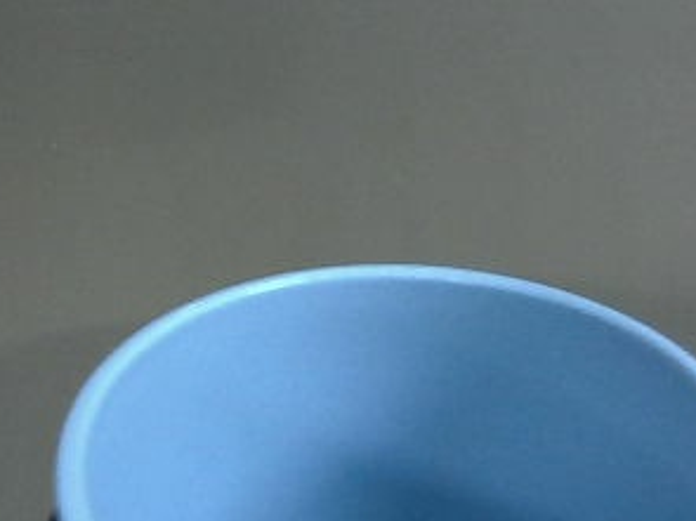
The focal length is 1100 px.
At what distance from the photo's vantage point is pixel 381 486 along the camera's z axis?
0.571ft

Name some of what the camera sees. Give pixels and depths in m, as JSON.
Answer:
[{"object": "cup", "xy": [421, 496], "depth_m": 0.173}]

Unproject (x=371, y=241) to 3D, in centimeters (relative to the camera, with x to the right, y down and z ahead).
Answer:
(0.4, -0.3, 19.8)

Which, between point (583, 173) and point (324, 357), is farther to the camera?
point (583, 173)

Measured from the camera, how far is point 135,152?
0.613 ft

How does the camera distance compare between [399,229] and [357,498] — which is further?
[399,229]

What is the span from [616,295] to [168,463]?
0.306 ft

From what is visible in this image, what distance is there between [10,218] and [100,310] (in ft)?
0.07

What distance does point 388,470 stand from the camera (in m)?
0.17

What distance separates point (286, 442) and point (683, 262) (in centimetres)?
8.5

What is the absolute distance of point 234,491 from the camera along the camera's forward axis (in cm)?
16.7

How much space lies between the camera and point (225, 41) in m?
0.18

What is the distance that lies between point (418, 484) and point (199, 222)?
0.06m

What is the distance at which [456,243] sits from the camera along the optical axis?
200 millimetres

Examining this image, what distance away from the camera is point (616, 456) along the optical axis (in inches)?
6.55

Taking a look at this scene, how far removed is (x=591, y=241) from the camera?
0.670 feet

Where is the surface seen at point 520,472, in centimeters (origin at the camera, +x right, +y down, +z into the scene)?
(2.6, 3.1, 16.9)
